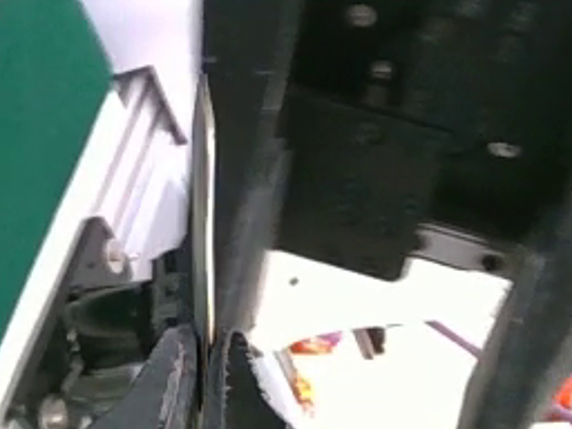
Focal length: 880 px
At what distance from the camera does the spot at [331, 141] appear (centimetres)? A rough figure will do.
Approximately 20 cm

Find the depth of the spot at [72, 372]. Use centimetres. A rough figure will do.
Approximately 61 cm

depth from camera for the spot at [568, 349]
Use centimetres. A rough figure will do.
Approximately 17 cm

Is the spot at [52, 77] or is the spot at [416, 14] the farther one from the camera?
The spot at [52, 77]

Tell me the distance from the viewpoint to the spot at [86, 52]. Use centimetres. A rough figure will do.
Approximately 74 cm

